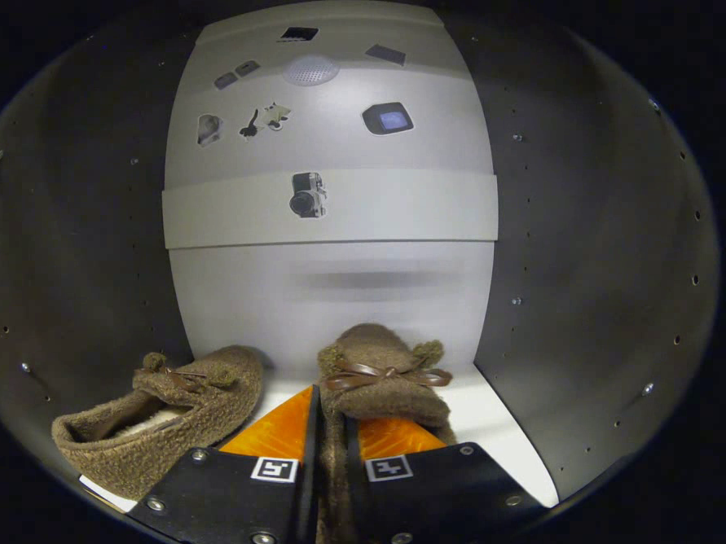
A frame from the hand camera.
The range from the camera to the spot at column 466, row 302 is 24.7cm.
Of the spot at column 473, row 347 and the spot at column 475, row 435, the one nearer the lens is the spot at column 475, row 435.
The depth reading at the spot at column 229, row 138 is 20.5cm.
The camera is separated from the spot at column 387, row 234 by 23.0cm.
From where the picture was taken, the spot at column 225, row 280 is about 23.3cm away.
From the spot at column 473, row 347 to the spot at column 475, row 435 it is 11.7cm.
